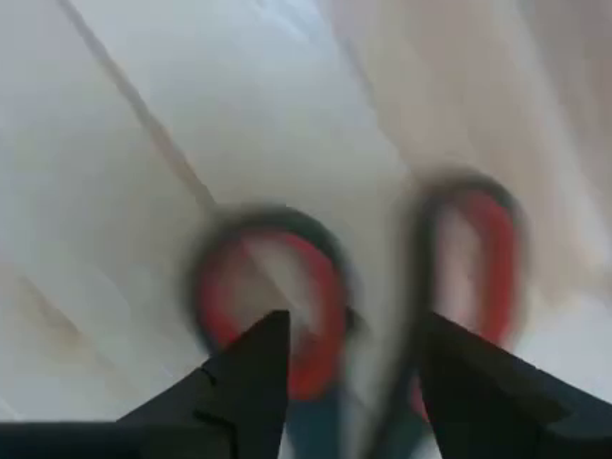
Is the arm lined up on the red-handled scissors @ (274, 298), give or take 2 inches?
Yes
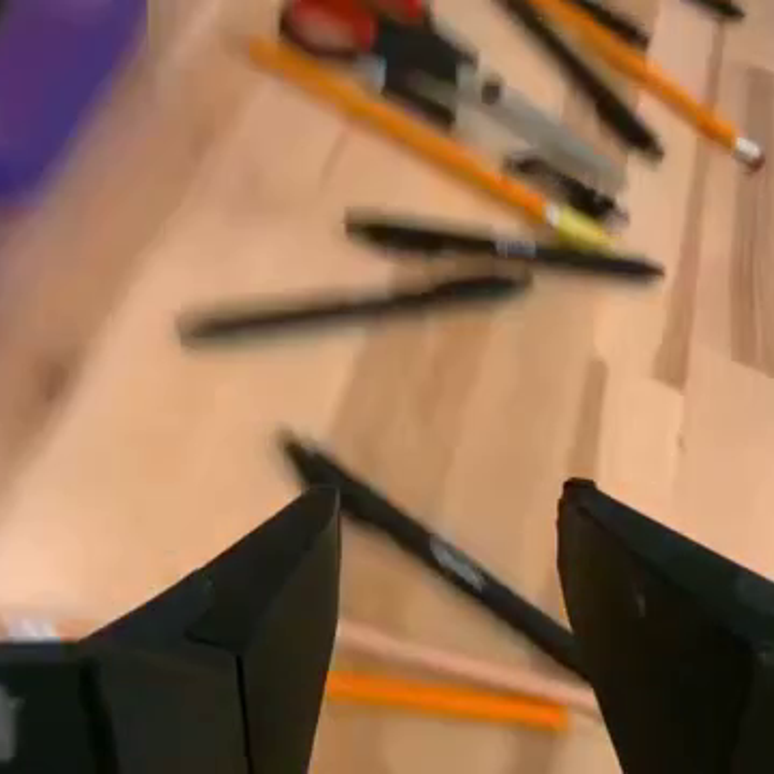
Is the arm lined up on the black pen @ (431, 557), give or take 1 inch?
No
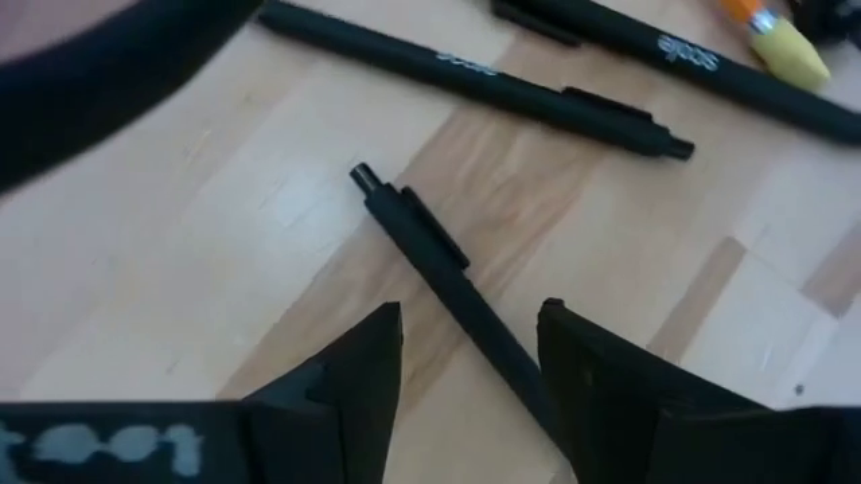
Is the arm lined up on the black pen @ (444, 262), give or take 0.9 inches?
Yes
